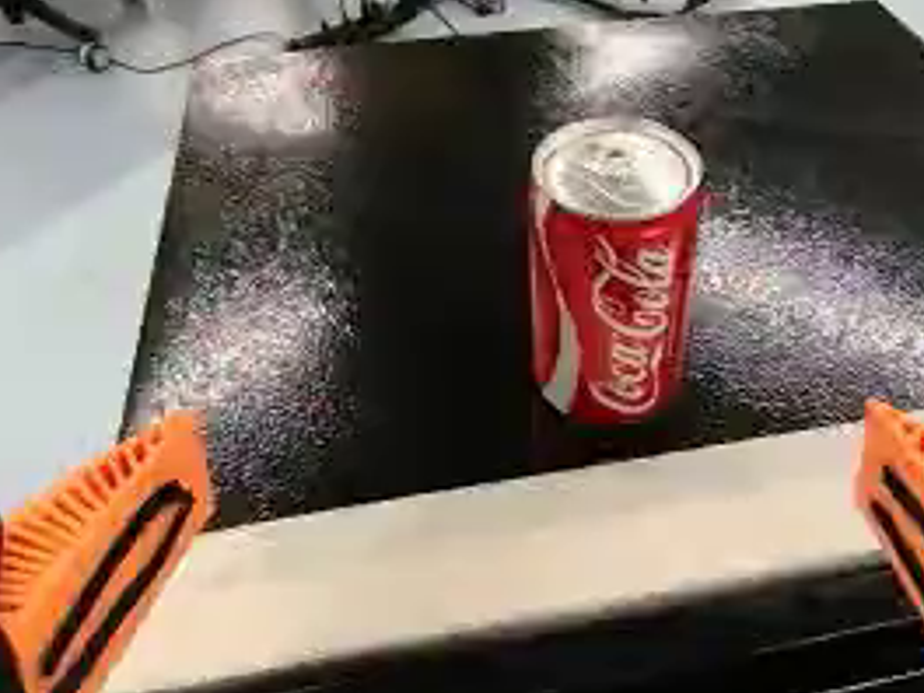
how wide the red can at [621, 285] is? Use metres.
0.054 metres.
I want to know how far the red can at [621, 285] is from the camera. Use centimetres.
26.6 centimetres.
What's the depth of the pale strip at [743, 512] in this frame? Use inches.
11.3 inches.
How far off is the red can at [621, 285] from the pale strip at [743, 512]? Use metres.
0.092 metres.
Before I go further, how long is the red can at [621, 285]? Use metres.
0.112 metres.
